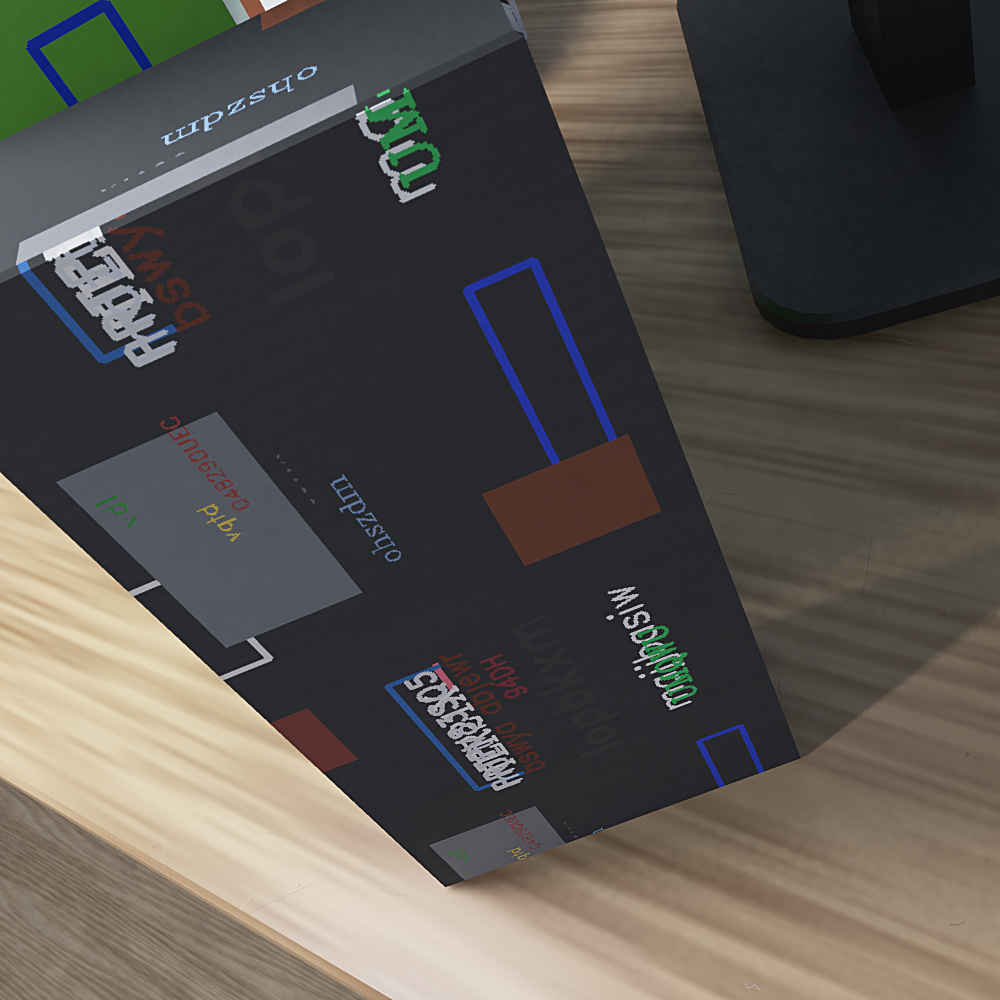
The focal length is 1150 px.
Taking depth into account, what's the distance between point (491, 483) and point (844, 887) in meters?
0.121 meters
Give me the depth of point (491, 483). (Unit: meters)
0.172 meters
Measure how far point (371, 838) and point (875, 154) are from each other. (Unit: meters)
0.245 meters
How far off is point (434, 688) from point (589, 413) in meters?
0.066 meters
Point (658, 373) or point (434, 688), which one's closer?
point (434, 688)
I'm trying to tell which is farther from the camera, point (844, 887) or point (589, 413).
point (844, 887)
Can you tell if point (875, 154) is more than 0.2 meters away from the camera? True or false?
true
